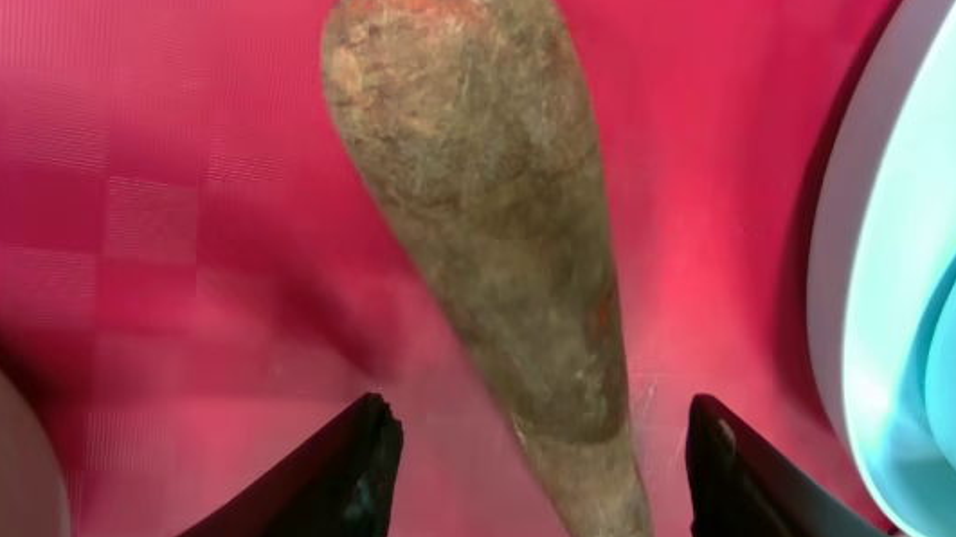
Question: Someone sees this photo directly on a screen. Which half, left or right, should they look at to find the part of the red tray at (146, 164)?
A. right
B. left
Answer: B.

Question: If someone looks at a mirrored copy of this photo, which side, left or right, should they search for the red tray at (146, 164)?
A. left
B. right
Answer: B.

